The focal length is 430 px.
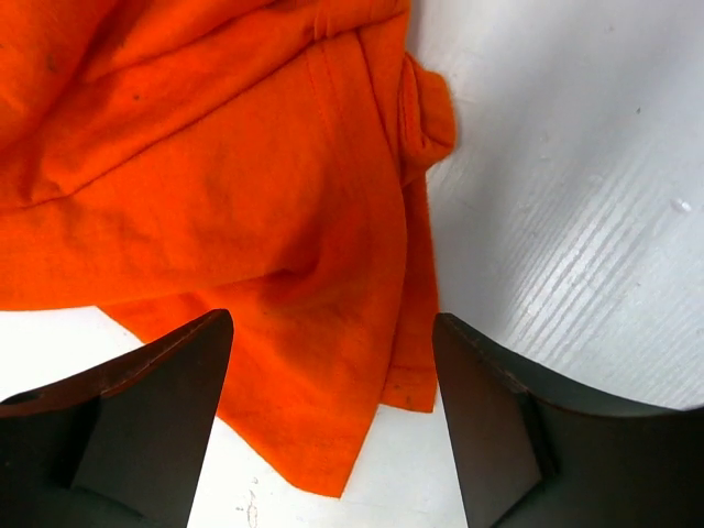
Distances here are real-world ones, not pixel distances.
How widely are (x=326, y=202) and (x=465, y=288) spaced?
2.56 inches

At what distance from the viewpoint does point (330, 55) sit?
15.3 cm

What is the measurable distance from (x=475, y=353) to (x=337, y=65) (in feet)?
0.37

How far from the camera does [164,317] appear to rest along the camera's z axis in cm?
20.4

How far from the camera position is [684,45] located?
0.13 m

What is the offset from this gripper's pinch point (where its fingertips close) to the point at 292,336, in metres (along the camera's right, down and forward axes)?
(-0.018, 0.011, 0.032)

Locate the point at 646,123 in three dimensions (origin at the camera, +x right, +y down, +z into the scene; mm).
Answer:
(99, -49, 141)

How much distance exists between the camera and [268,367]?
0.20 meters

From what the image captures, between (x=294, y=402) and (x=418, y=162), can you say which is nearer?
(x=418, y=162)

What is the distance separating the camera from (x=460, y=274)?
0.17 metres

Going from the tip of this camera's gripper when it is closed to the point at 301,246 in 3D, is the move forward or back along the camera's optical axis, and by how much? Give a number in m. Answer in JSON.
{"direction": "forward", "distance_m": 0.020}

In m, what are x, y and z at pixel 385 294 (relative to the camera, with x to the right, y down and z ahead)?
(0.015, 0.009, 0.172)

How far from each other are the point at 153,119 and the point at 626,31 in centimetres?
16.8

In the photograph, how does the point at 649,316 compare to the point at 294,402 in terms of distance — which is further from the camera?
the point at 294,402

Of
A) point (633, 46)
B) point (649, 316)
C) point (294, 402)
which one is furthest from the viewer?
point (294, 402)

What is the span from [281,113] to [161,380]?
0.352 feet

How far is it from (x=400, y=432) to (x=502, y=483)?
11.7 cm

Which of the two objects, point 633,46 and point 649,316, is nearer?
point 633,46

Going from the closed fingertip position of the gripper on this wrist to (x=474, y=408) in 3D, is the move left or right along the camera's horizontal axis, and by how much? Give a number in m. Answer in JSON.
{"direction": "right", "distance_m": 0.036}

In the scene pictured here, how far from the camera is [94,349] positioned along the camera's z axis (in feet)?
0.77

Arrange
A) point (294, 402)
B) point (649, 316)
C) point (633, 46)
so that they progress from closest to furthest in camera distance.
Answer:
1. point (633, 46)
2. point (649, 316)
3. point (294, 402)

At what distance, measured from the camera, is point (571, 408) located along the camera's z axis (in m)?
0.07

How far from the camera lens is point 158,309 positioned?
0.664 ft

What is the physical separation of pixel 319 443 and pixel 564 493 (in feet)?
0.51

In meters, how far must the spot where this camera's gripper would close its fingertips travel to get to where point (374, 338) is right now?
0.04

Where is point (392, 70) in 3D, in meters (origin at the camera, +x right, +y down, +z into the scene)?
(0.016, -0.070, 0.149)

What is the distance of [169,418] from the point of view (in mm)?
101
